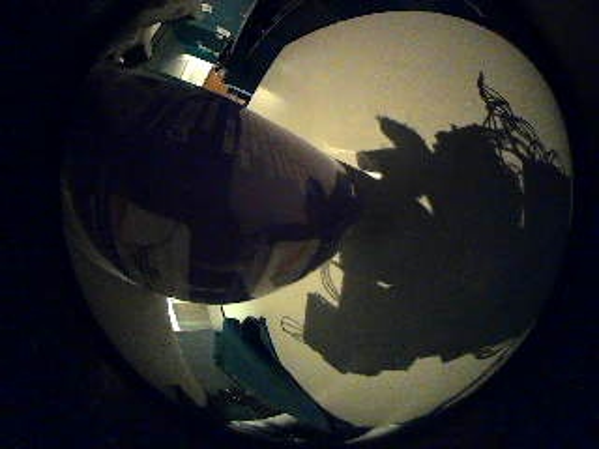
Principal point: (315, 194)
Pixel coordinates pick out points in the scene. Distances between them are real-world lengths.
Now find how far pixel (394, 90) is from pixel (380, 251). 11.9 cm
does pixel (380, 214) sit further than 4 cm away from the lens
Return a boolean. true
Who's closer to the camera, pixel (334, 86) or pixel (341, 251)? pixel (341, 251)
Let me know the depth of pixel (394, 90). 8.6 cm
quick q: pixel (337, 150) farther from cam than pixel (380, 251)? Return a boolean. true
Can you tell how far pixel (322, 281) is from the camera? 10.3 cm
